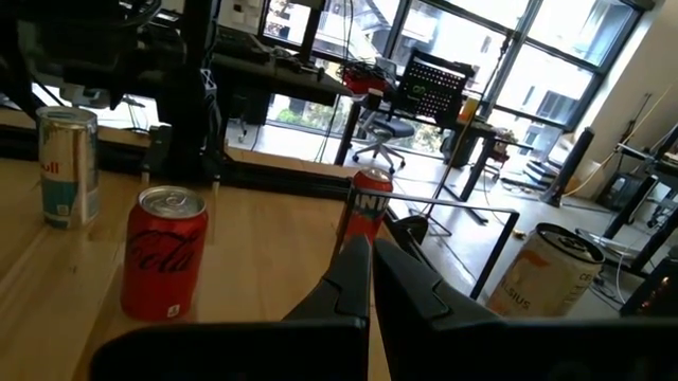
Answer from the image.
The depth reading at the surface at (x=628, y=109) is 4.4 m.
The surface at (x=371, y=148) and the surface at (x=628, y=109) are 3.6 m apart.
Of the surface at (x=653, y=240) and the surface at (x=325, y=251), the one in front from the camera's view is the surface at (x=325, y=251).
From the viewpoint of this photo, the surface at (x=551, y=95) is 4.5 m away.
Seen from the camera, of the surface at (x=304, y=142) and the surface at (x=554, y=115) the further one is the surface at (x=554, y=115).
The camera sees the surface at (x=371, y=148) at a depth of 3.5 m.
